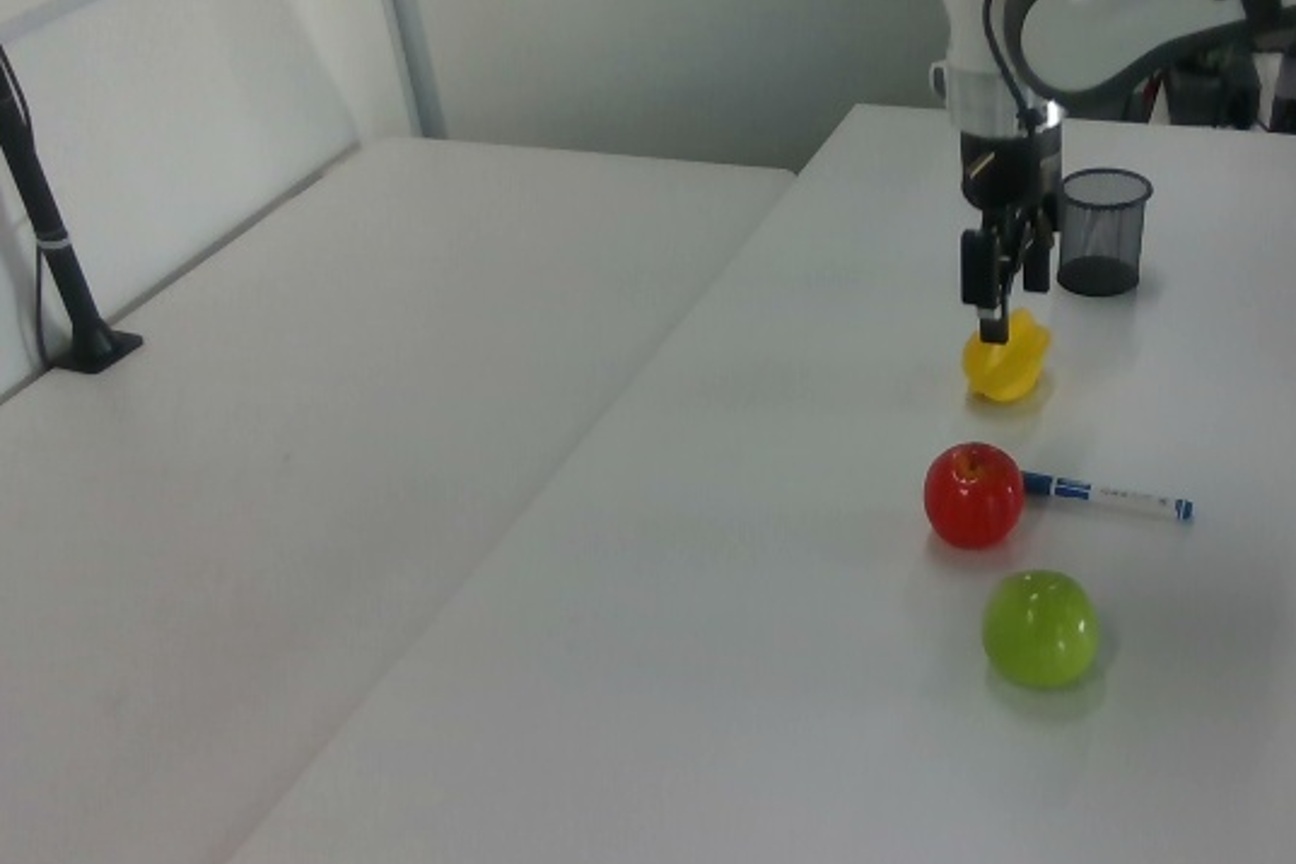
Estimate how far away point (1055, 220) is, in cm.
119.1
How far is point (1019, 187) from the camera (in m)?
1.085
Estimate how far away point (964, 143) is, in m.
1.093
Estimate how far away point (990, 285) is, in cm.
109.9
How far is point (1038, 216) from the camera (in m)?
1.135
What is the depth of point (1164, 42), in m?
0.891
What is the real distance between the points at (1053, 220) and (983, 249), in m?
0.133
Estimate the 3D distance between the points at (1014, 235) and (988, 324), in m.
0.071
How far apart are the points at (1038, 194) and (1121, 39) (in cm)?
20.5
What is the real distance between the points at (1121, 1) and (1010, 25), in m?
0.077
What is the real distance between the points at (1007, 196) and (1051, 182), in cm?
3.5
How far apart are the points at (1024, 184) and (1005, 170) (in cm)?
1.9
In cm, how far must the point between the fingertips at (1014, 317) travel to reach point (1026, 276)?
4.4
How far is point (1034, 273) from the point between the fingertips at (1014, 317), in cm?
4.5
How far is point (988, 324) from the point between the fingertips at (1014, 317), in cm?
5.9
